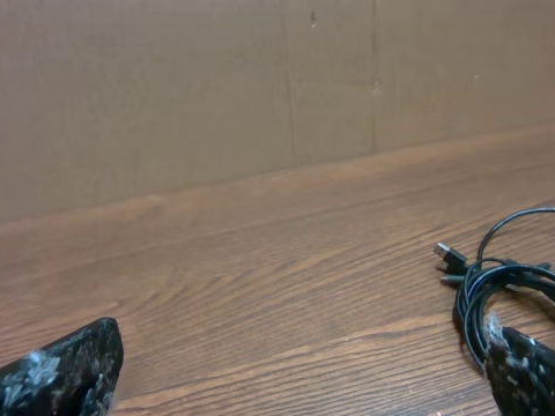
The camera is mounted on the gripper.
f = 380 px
How far is the brown cardboard wall near column 286, row 91 located from the point at column 249, row 238? Give it in mm. A rough figure will do. Leave out the unit.
=> 253
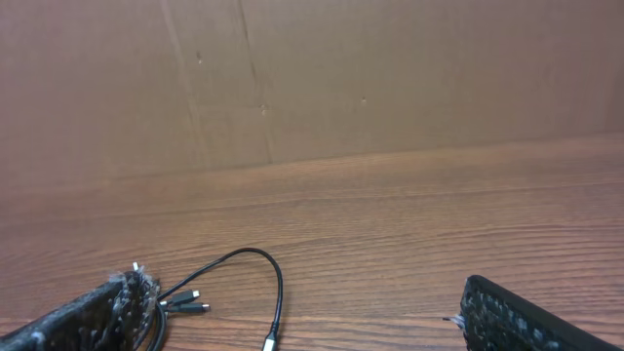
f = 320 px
How far is the point at column 202, row 304 located from the point at column 64, row 192? Give it in mm. A rough figure will do. Leave out the unit.
=> 566
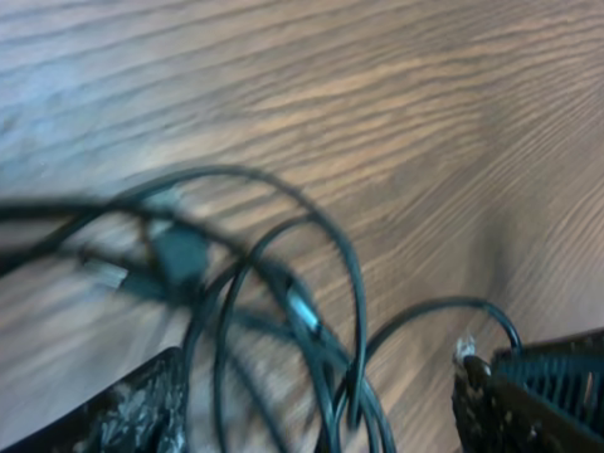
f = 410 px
How far is the point at column 521, row 86 located from the point at column 442, row 292? Give it in mm. A rough figure will do. Leave out the unit.
=> 175
